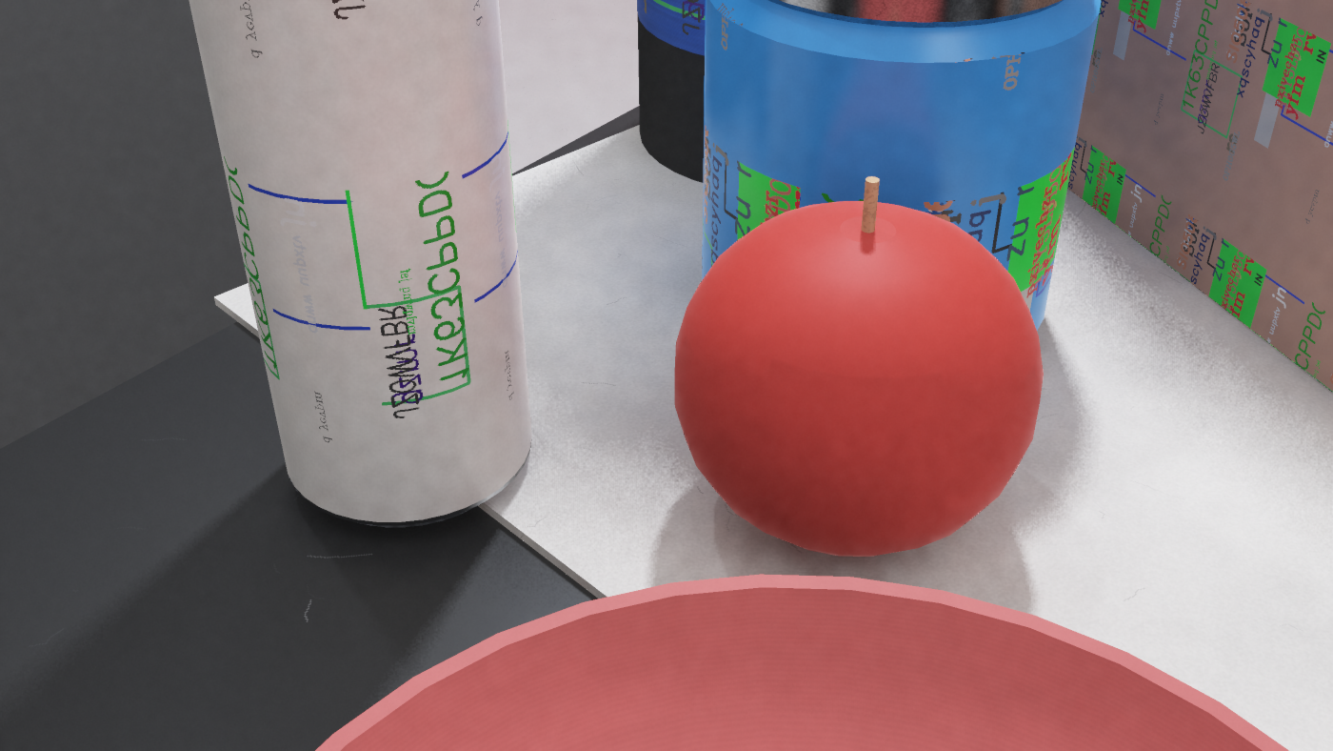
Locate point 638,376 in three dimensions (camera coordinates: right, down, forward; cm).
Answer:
(-0.7, 0.0, 32.9)

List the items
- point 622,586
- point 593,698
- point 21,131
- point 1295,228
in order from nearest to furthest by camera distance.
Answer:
1. point 593,698
2. point 622,586
3. point 1295,228
4. point 21,131

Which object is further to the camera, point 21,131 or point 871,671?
point 21,131

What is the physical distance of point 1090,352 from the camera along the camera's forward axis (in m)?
0.337

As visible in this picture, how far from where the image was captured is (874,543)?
25.4 centimetres

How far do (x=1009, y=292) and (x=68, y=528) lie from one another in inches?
7.80

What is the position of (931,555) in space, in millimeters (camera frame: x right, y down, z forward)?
(54, 36, 278)

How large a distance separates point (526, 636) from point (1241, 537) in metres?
0.156

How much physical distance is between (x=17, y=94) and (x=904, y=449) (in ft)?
1.879

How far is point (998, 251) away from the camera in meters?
0.303

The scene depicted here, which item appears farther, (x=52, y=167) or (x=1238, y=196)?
(x=52, y=167)

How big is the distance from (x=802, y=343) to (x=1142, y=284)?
16.1 cm

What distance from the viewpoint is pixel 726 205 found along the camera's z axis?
0.317 metres

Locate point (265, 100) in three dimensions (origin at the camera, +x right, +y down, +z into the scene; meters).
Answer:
(-0.067, -0.046, 0.229)

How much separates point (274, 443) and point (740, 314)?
0.406 feet

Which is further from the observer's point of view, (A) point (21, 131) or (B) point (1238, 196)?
(A) point (21, 131)

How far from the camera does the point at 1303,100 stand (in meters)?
0.312

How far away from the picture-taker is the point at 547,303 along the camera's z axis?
0.357 metres

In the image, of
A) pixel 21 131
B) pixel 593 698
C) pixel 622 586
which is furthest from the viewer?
pixel 21 131

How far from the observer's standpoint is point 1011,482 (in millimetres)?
296

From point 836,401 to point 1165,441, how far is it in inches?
4.29

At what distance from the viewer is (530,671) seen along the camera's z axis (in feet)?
0.690

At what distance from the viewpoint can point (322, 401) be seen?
264mm
